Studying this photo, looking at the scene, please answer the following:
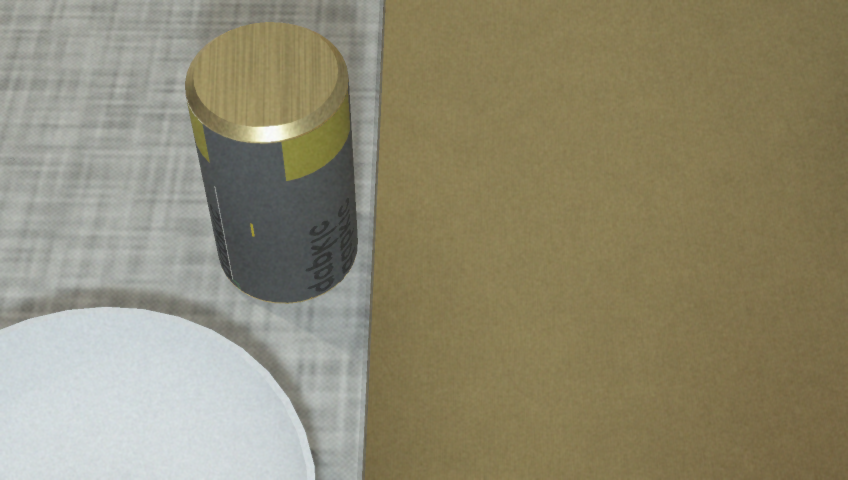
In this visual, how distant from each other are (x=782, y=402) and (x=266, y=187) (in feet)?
3.57

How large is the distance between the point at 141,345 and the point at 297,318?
0.258ft

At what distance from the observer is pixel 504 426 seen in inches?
57.96

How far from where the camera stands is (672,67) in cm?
180.3

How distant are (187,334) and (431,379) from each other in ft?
3.20

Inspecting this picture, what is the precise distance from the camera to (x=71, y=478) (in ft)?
1.81

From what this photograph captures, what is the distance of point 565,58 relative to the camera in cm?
181.2

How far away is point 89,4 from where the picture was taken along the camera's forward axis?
72.5cm

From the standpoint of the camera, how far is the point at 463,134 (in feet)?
5.67

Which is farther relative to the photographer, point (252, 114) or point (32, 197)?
point (32, 197)

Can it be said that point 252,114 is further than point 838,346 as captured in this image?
No

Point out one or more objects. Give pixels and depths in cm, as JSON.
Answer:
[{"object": "can", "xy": [276, 159], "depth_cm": 52.1}]

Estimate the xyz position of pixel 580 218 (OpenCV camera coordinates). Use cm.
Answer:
(19.6, -2.7, 164.7)

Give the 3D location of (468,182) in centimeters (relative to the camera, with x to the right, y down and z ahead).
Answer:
(5.7, -7.4, 168.0)

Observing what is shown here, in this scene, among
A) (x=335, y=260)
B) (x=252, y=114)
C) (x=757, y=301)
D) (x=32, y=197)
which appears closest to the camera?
(x=252, y=114)

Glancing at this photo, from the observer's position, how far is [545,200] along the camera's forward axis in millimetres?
1664

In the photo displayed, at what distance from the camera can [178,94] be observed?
68.6 cm

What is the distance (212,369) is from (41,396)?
7.5 cm
